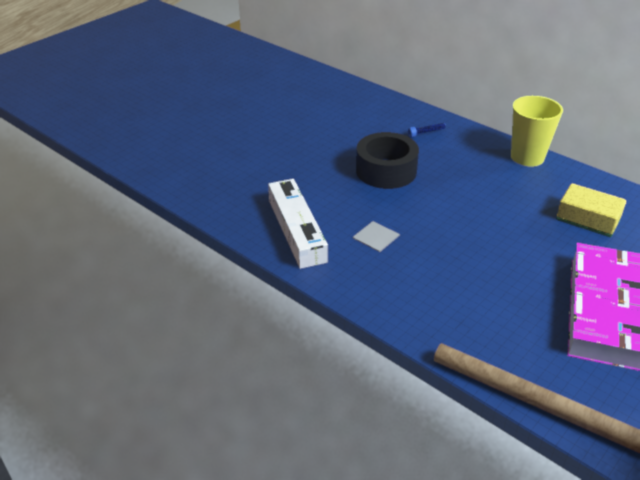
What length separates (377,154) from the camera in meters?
1.299

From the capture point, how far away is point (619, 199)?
1.144 meters

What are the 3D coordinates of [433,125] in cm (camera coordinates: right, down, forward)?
(21.5, -21.7, 137.2)

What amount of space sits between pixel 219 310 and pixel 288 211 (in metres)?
1.219

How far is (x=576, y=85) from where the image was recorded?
1571 mm

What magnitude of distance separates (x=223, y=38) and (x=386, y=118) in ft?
1.716

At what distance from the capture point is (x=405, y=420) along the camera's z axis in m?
1.960

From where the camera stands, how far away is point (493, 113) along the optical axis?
175.1 cm

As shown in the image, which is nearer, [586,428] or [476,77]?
[586,428]

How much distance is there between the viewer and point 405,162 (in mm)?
1215

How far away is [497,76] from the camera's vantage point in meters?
1.693

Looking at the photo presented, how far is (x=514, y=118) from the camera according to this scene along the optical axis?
1.252 metres

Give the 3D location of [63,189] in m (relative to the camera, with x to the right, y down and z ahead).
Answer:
(-0.995, -0.196, 2.805)

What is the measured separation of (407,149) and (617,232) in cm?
37.0

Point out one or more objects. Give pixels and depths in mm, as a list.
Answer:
- cup (533, 130): 1233 mm
- bolt (425, 129): 1366 mm

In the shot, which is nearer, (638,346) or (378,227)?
(638,346)

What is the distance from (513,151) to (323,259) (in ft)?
1.447

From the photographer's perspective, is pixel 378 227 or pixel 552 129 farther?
pixel 552 129
